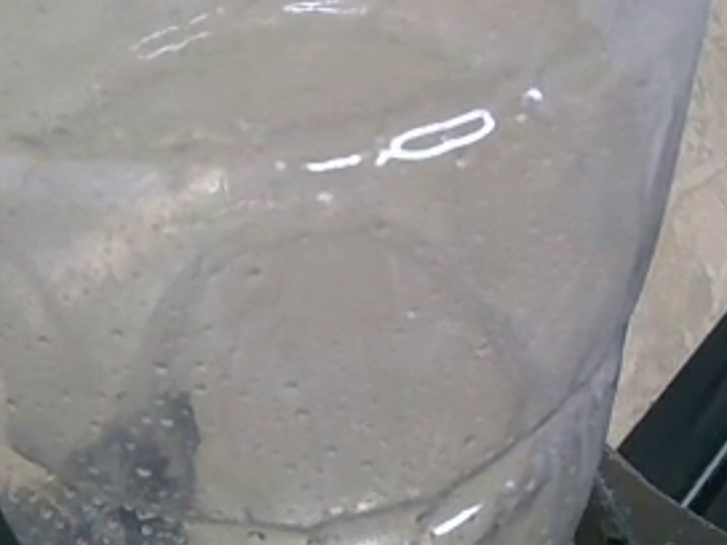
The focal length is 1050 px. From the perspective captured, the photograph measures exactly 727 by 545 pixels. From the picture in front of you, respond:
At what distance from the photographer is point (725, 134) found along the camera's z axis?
448 millimetres

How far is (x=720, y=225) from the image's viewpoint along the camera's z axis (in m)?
0.43

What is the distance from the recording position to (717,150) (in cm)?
44.3

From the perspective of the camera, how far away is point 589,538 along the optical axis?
0.10m

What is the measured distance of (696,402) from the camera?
401 millimetres
